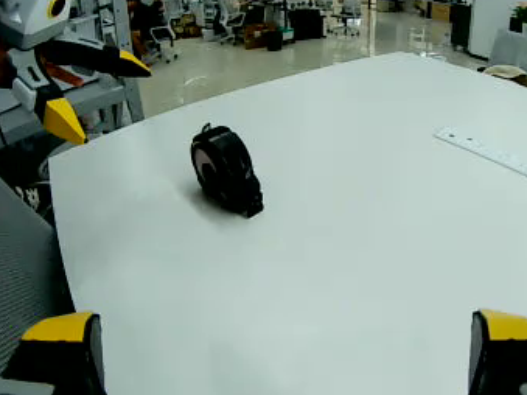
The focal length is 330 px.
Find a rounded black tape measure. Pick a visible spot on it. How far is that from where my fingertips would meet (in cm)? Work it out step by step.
Where the fingertips would meet: at (298, 313), depth ≈ 12.5 cm
Rounded black tape measure: at (223, 162), depth ≈ 35.6 cm
Ahead = object depth - fingertip depth = 35.6 - 12.5 = 23.1 cm
Right of the fingertips ≈ -7.6 cm
Down from the fingertips ≈ -6.3 cm
Distance = √(ahead² + right² + down²) = √(23.1² + (-7.6)² + (-6.3)²) = 25.1 cm
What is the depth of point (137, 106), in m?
1.044
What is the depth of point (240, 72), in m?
3.744
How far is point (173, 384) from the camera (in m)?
0.198
